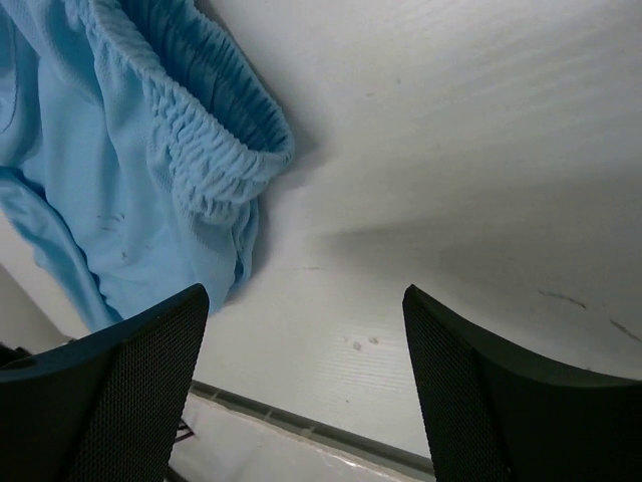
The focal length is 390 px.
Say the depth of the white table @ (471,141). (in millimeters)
127mm

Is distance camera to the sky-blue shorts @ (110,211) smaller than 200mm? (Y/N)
N

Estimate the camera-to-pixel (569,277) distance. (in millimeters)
135mm

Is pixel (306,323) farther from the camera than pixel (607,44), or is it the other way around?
pixel (306,323)

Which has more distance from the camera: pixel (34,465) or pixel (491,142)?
pixel (491,142)

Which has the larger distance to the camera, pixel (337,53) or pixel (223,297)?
pixel (223,297)

